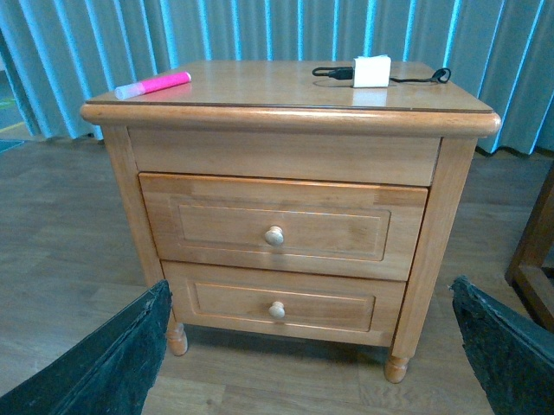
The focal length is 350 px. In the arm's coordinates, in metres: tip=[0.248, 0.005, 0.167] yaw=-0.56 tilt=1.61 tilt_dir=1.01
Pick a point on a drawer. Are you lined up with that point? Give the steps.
Drawer: at (338, 228)
Spot straight below the gripper: below the image
Gap right in the image ≈ 0.065 m
Gap up in the image ≈ 0.313 m
Image right, in the arm's axes = (cos(yaw), sin(yaw)) = (cos(-0.56), sin(-0.56)) = (0.847, -0.531)
Image up, in the arm's axes = (-sin(yaw), cos(yaw)) = (0.531, 0.847)
Move = gap right × image right + gap up × image up = 0.065 × (0.847, -0.531) + 0.313 × (0.531, 0.847) = (0.221, 0.231) m
New position = tip + move = (0.248, 0.005) + (0.221, 0.231) = (0.469, 0.236) m
Distance to move = √(0.221² + 0.231²) = 0.320 m
Lined up (within 0.02 m)? 0.320 ≥ 0.02, so no
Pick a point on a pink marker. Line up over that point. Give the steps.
Pink marker: at (133, 90)
Spot straight below the gripper: below the image
Gap right in the image ≈ -0.192 m
Gap up in the image ≈ 0.376 m
Image right, in the arm's axes = (cos(yaw), sin(yaw)) = (cos(-0.56), sin(-0.56)) = (0.847, -0.531)
Image up, in the arm's axes = (-sin(yaw), cos(yaw)) = (0.531, 0.847)
Move = gap right × image right + gap up × image up = -0.192 × (0.847, -0.531) + 0.376 × (0.531, 0.847) = (0.037, 0.420) m
New position = tip + move = (0.248, 0.005) + (0.037, 0.420) = (0.285, 0.425) m
Distance to move = √(0.037² + 0.420²) = 0.422 m
Lined up before the move (within 0.02 m)? 0.422 ≥ 0.02, so no
